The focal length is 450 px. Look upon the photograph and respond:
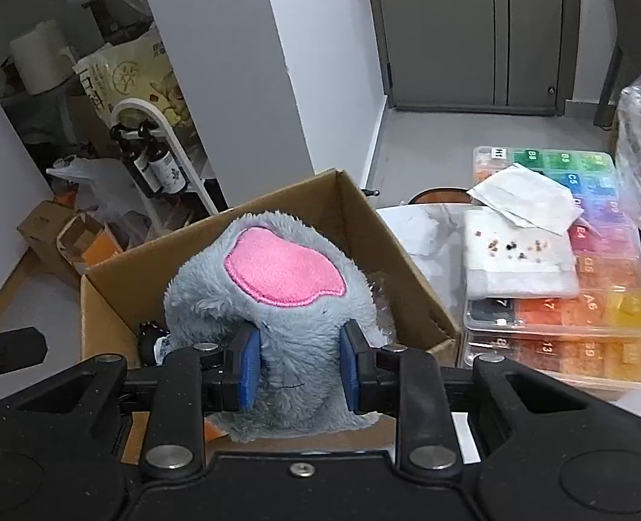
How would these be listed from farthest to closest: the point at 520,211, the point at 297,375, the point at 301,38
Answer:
the point at 301,38 > the point at 520,211 > the point at 297,375

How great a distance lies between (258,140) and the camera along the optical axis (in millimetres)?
932

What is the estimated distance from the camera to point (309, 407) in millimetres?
137

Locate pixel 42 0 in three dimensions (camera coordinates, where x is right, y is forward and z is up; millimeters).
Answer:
(-1242, 1474, 1133)

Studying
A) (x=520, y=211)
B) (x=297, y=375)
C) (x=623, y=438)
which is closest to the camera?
(x=623, y=438)

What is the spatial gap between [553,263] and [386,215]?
0.610 ft

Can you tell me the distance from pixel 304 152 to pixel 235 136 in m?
0.156

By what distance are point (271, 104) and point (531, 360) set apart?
0.739 m

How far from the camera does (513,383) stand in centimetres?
8.4

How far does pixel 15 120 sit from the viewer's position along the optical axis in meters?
1.505

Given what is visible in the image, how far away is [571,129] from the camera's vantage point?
60.37 inches

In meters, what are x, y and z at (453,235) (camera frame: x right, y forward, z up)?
(0.117, 0.385, 0.021)

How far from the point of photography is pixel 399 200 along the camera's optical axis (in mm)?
1457

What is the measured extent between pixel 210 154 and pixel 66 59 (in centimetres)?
98.8

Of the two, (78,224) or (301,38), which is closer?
(301,38)

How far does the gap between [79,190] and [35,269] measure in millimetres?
425

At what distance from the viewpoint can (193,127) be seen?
3.190ft

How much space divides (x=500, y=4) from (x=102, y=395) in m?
1.735

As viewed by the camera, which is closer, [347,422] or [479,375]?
[479,375]

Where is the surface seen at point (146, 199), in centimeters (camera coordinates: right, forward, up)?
(-46.6, 113.4, 15.7)

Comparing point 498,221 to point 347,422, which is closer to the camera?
point 347,422

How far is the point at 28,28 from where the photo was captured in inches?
61.78

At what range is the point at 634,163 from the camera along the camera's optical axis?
23.2 centimetres
